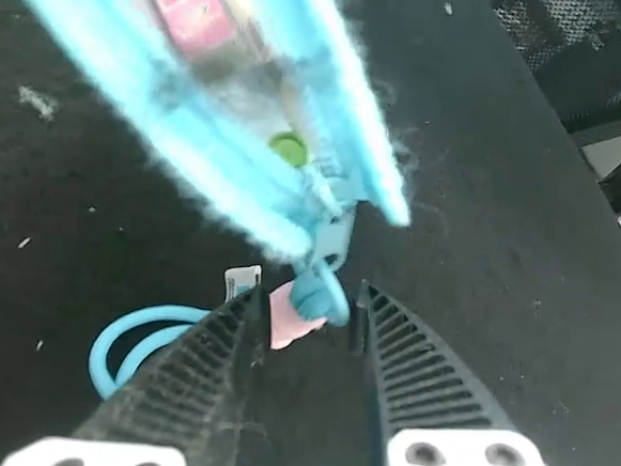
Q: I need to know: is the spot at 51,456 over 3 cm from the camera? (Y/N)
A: Y
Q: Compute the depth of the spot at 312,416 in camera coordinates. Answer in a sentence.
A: I'd say 22.7 cm.
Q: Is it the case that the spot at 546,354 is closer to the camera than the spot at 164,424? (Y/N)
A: N
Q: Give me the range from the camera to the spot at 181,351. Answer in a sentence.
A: The camera is 10.3 cm from the spot at 181,351.
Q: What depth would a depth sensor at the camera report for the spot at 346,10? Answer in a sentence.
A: It's about 32.0 cm away.
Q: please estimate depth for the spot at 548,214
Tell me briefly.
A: About 35.0 cm.
